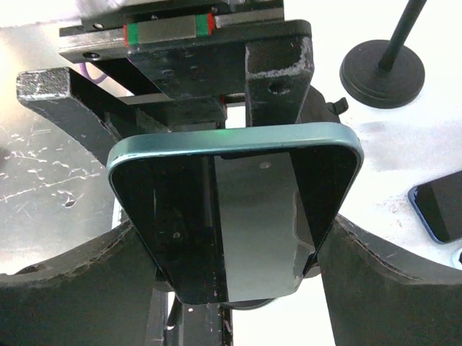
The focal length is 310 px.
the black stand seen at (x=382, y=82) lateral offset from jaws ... right: 19.3 cm
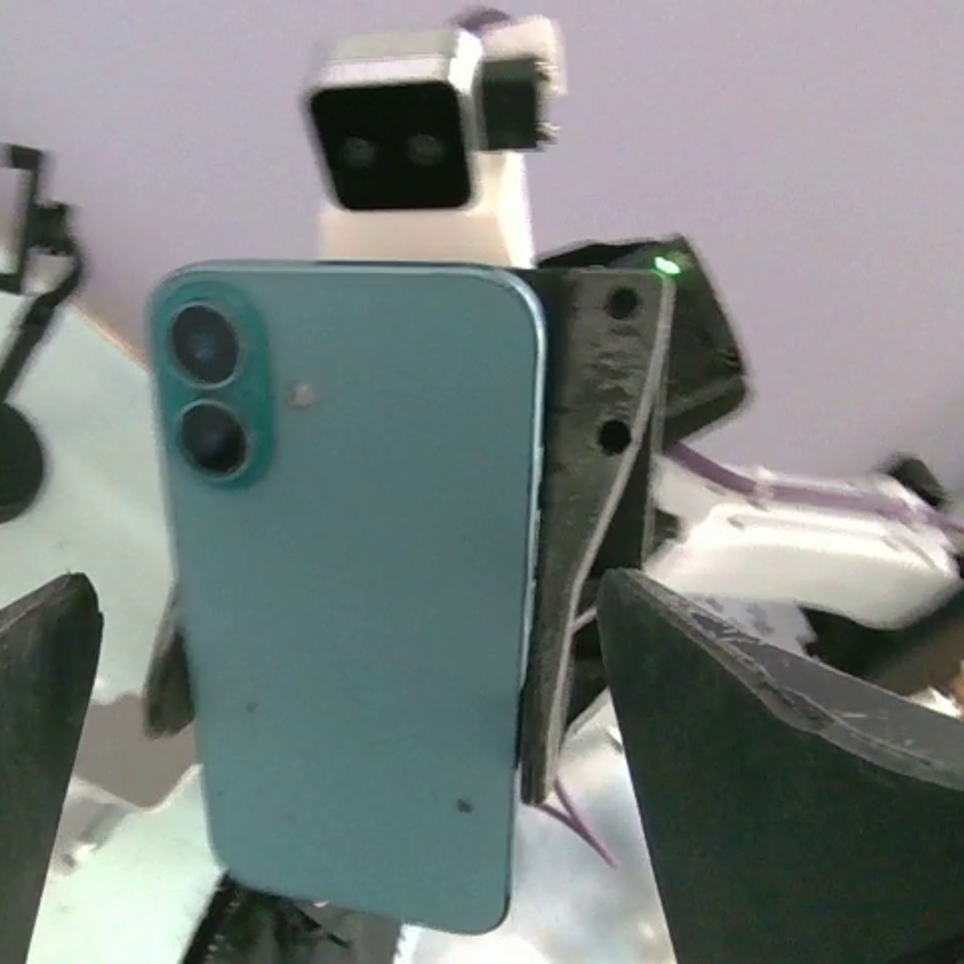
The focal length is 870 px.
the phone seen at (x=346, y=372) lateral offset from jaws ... right: 0.1 cm
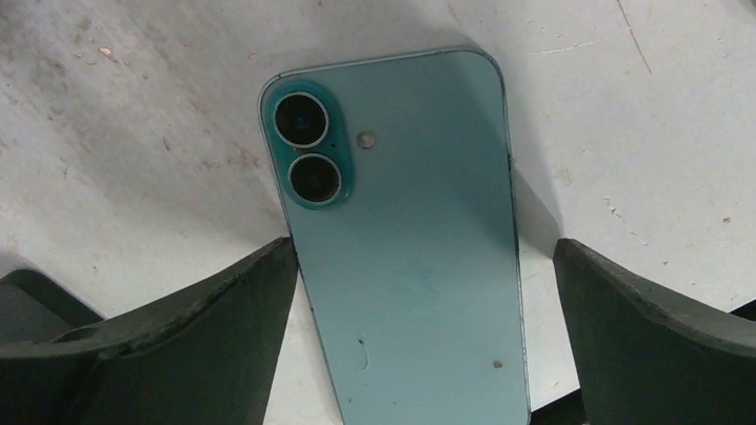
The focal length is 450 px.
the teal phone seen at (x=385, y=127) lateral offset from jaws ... left: 1.1 cm
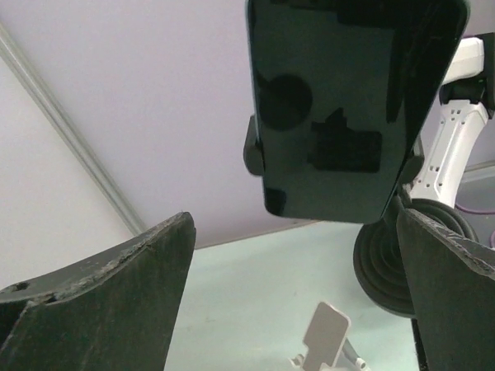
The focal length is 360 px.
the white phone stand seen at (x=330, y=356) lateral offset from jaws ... right: 4.4 cm
